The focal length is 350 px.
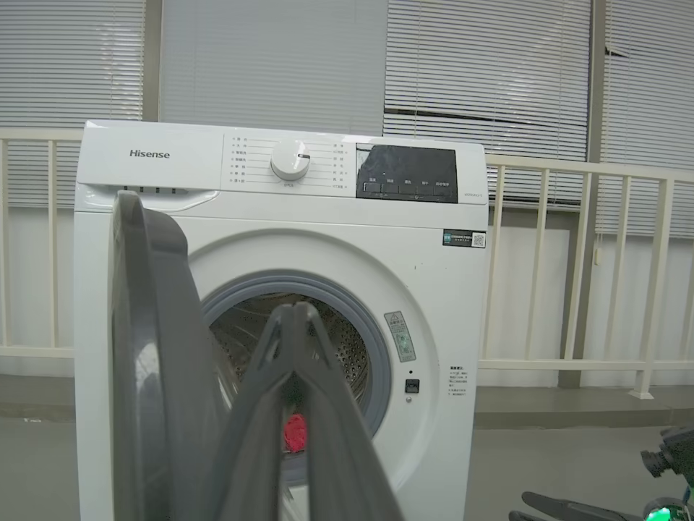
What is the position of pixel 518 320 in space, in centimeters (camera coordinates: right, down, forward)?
(71.9, 25.9, 156.6)

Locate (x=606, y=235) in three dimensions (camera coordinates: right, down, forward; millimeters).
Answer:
(1054, -99, 1555)

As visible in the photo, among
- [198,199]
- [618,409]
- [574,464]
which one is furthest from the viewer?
[618,409]

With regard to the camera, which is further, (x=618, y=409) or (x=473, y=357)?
(x=618, y=409)

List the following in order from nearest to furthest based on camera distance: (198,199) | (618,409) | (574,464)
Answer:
1. (198,199)
2. (574,464)
3. (618,409)

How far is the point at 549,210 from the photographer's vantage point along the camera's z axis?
1517 millimetres

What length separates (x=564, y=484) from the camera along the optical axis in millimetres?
1044

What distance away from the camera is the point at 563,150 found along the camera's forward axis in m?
1.490

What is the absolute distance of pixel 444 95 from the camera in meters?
1.399

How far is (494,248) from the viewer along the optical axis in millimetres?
1487

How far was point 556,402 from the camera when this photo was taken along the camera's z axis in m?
1.482

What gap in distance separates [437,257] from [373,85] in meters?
1.061

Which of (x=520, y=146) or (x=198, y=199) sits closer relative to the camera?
(x=198, y=199)

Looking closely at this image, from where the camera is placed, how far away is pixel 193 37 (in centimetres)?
124.1

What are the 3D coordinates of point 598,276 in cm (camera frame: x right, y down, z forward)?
(105.0, 6.8, 158.9)

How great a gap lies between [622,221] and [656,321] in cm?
41.4

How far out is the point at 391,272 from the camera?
50.0cm

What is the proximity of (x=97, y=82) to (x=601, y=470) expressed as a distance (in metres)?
2.118

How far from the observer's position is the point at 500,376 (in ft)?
5.349

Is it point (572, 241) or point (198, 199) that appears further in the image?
point (572, 241)

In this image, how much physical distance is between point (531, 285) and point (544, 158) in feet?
1.669

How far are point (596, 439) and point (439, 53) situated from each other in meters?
1.525

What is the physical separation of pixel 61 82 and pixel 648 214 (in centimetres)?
231.6
